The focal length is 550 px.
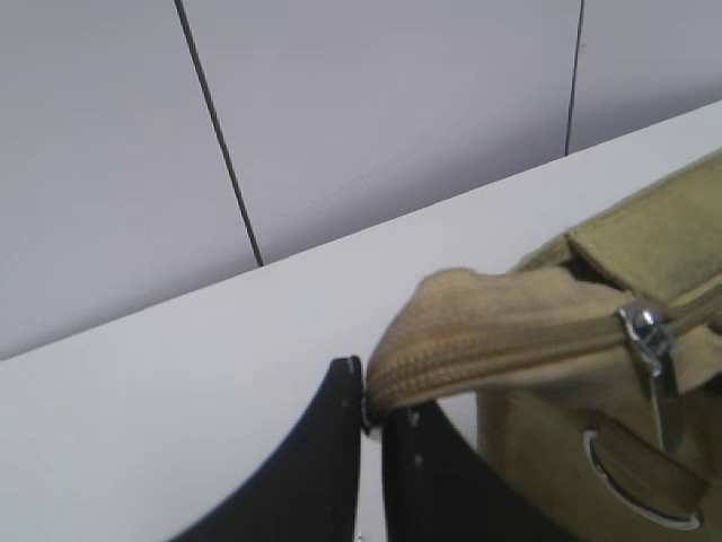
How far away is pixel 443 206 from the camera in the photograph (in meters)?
0.533

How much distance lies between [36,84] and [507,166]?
1.471 feet

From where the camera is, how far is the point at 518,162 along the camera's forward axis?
0.620 m

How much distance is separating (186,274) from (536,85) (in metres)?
0.394

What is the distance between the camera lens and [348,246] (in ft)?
1.647

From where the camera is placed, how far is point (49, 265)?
0.442 metres

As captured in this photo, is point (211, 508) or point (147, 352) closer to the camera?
point (211, 508)

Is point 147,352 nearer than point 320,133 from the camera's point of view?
Yes

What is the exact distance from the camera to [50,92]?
380mm

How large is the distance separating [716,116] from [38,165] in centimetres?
64.6

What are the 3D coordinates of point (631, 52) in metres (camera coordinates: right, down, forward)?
(0.293, -0.216, 0.607)

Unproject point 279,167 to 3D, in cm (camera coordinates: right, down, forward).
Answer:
(-7.2, -7.5, 48.9)

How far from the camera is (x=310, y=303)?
44.9 cm

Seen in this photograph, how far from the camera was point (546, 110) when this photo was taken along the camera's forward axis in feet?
1.959

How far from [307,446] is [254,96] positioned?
402mm

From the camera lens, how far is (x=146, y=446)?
36.3 centimetres

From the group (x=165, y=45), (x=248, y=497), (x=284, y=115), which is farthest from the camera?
(x=284, y=115)
